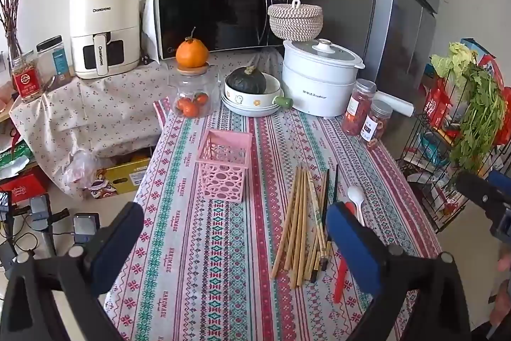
If the white spoon at (355, 194) and the green squash at (247, 79) were packed in a box in reverse order from how the photo shows them, which side would the green squash at (247, 79) be on, left or right? -> right
If you pan a magnifier downward starting at the photo's top edge, which of the green squash at (247, 79) or the white spoon at (355, 194) does it pass over first? -> the green squash
